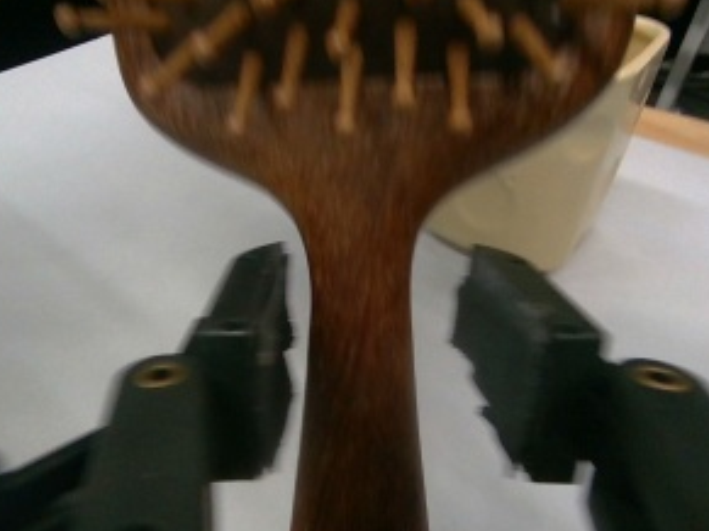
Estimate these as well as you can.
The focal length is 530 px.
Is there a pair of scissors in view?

No, there are no scissors in view.

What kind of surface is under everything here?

A plain white surface

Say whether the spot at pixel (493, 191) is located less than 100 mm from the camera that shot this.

no

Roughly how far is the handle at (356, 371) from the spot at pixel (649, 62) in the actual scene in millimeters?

My estimate is 203 mm.

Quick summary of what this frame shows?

A dark wooden hairbrush with wooden bristles is positioned between two black gripper fingers over a white surface, with a cream-colored cup behind it.

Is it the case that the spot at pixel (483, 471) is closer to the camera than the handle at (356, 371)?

no

